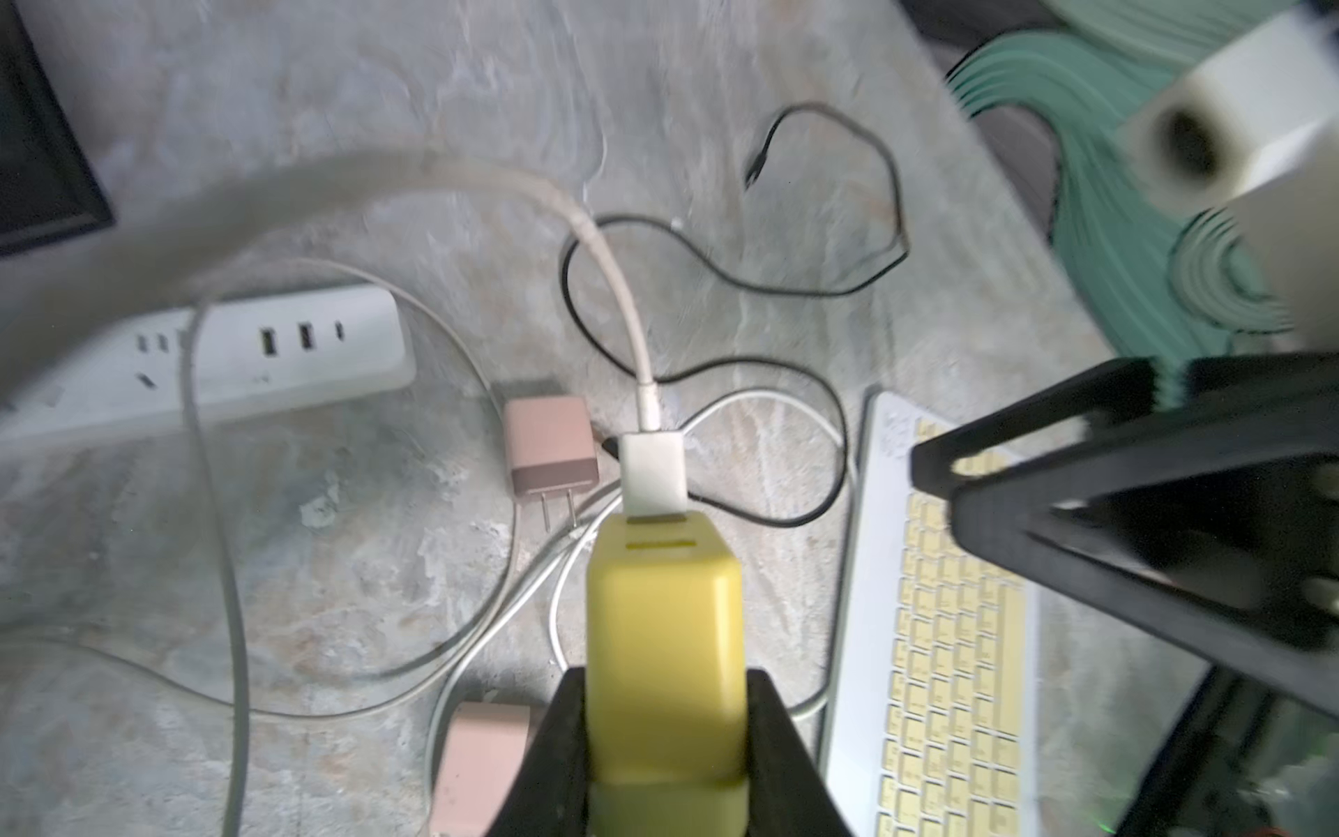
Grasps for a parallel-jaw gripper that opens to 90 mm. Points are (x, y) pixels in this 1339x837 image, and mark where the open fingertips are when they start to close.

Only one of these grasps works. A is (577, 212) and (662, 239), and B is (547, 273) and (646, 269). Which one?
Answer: B

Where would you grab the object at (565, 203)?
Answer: [[577, 287], [631, 280]]

